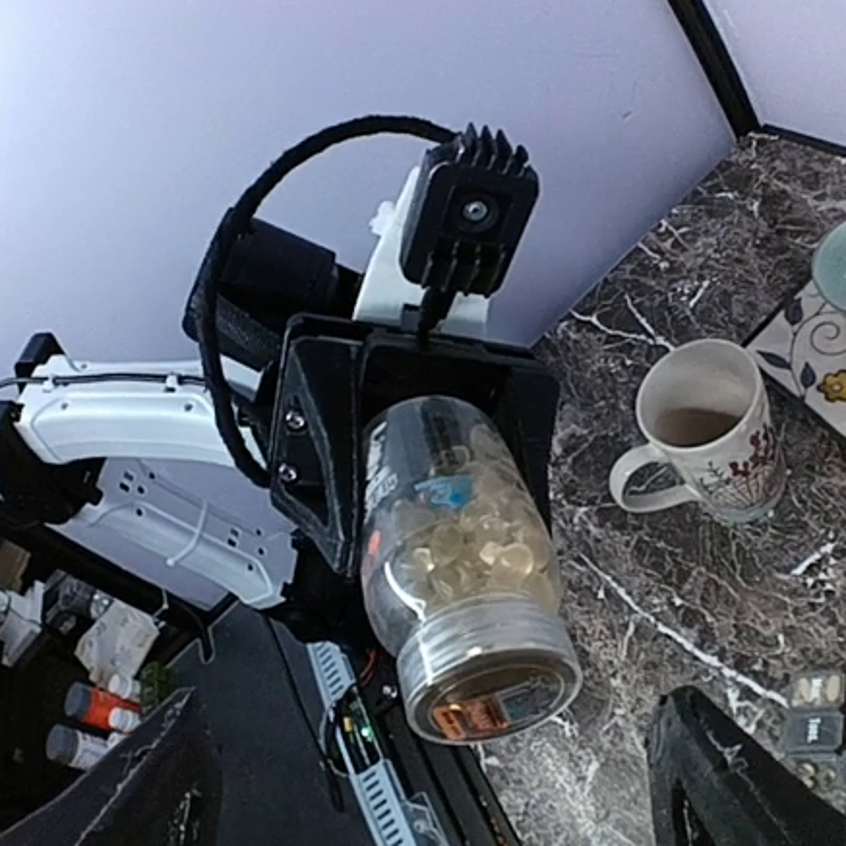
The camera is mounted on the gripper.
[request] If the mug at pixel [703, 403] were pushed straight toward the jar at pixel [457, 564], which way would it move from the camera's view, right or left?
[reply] left
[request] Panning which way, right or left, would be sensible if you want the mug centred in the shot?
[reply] right
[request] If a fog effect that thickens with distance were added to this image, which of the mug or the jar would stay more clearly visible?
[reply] the jar
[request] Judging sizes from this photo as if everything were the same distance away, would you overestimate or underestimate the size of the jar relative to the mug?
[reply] overestimate
